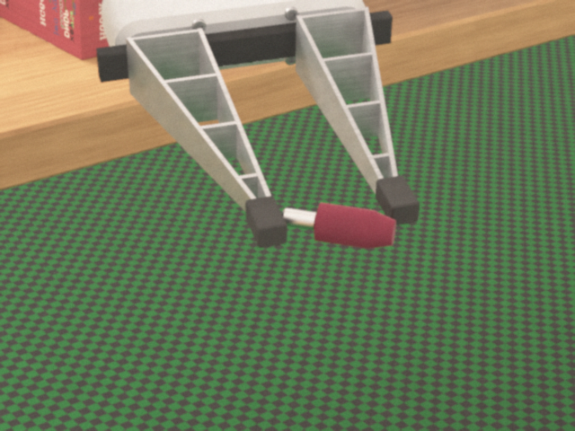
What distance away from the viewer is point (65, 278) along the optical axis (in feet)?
7.518

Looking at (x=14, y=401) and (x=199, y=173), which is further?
(x=199, y=173)

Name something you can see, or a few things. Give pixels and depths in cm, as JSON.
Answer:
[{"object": "plug", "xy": [344, 225], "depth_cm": 41.8}]

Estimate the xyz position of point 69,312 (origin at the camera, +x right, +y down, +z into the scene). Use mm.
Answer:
(-338, 151, 2197)

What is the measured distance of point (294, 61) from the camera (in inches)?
20.46

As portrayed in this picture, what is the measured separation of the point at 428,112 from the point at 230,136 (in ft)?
8.260

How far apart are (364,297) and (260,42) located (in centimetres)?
177.2

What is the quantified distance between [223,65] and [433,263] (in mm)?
1886

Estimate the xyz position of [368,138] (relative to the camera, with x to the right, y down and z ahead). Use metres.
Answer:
(0.162, -0.153, 2.822)

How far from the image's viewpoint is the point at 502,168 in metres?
2.713

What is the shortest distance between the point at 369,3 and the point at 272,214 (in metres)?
0.463

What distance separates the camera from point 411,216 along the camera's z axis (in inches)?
16.91

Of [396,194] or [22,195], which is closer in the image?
[396,194]

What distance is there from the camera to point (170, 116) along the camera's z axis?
0.472 m

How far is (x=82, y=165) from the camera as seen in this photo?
71.0 cm

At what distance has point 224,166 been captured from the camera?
0.441 metres

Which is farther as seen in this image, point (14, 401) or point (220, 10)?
point (14, 401)

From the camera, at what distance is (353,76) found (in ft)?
1.610
